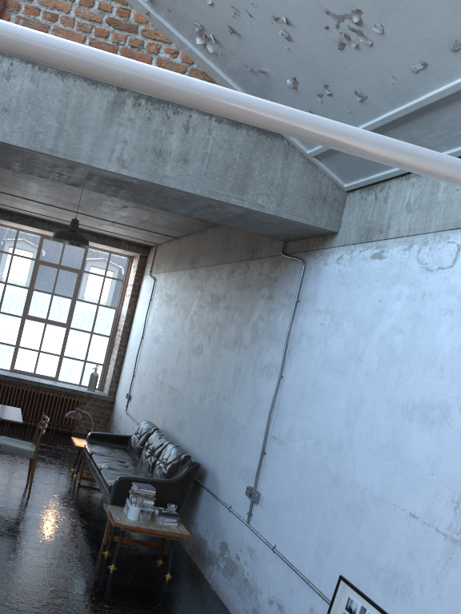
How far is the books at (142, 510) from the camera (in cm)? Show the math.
Edge pixels: (123, 510), (154, 510)
Real size ≈ 30.6 cm
Size in pixels = 154 - 123 = 31 px
Focal length ≈ 710 px
Depth = focal length × real size / size in pixels = 710 × 30.6 / 31 = 700.8 cm
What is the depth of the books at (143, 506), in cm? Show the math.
Edge pixels: (125, 505), (154, 505)
Real size ≈ 29.3 cm
Size in pixels = 154 - 125 = 29 px
Depth = focal length × real size / size in pixels = 710 × 29.3 / 29 = 717.3 cm
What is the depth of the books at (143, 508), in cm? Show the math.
Edge pixels: (123, 507), (154, 507)
Real size ≈ 30.4 cm
Size in pixels = 154 - 123 = 31 px
Depth = focal length × real size / size in pixels = 710 × 30.4 / 31 = 696.3 cm
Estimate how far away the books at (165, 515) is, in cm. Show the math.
Edge pixels: (153, 511), (178, 519)
Real size ≈ 25.9 cm
Size in pixels = √((178 - 153)² + (519 - 511)²) = 26 px
Depth = focal length × real size / size in pixels = 710 × 25.9 / 26 = 707.3 cm
